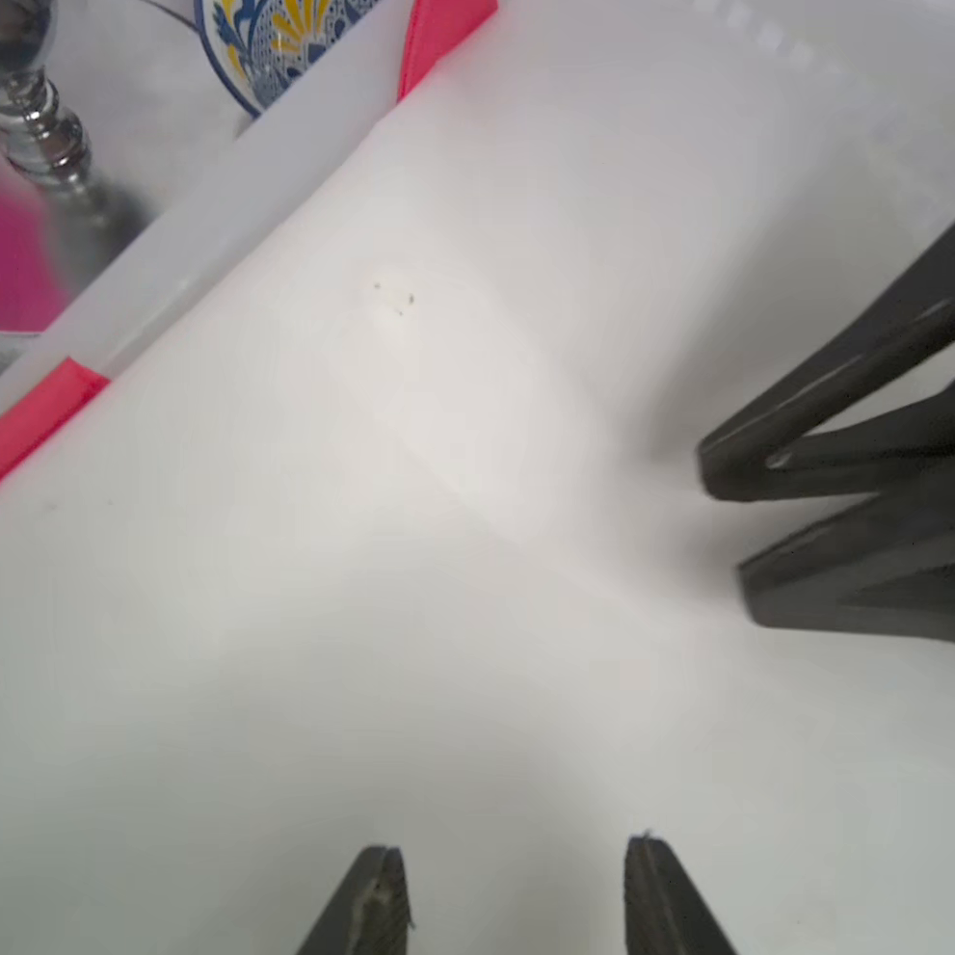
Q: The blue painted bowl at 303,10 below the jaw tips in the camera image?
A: No.
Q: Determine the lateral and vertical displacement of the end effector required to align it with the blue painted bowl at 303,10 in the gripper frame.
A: The move is 66mm left and 129mm up.
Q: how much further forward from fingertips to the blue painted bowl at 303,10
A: The blue painted bowl at 303,10 is 216mm ahead.
